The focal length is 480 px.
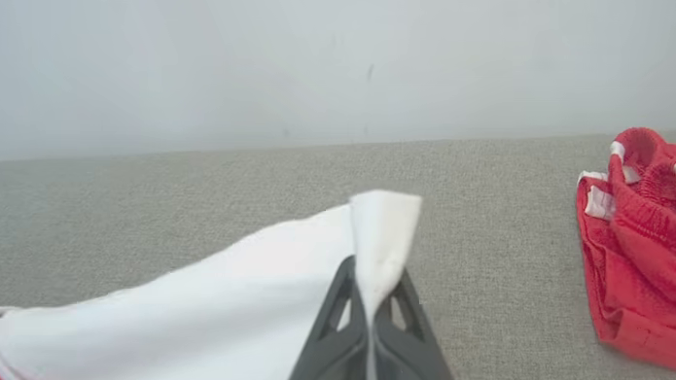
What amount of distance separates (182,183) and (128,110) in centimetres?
28.0

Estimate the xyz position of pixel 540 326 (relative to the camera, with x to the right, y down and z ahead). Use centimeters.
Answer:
(10.0, 6.8, 22.6)

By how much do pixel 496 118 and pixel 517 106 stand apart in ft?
0.084

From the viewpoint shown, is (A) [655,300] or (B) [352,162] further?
(B) [352,162]

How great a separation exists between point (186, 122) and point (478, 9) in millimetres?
374

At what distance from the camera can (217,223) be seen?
34.1 cm

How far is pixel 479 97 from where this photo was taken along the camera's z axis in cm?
50.7

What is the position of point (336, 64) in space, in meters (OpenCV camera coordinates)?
(-0.001, -0.135, 0.525)

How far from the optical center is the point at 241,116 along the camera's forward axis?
1.951 feet

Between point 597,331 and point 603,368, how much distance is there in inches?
0.73

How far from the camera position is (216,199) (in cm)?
36.7

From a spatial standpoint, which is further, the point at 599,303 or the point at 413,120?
the point at 413,120

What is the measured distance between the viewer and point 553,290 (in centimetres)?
24.1

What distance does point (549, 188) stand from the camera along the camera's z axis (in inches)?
12.28

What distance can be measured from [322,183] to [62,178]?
24.8cm

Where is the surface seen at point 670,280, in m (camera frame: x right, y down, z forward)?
(0.149, 0.040, 0.197)

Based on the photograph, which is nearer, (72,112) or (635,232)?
(635,232)

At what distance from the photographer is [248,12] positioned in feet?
1.685

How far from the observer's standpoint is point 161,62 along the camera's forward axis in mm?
576

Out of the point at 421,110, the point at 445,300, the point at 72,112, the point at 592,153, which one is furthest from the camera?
the point at 72,112

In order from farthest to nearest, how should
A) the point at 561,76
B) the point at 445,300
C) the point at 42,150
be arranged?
the point at 42,150 > the point at 561,76 > the point at 445,300

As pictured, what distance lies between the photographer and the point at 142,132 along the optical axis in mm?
647

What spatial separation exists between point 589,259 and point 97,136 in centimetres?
62.9
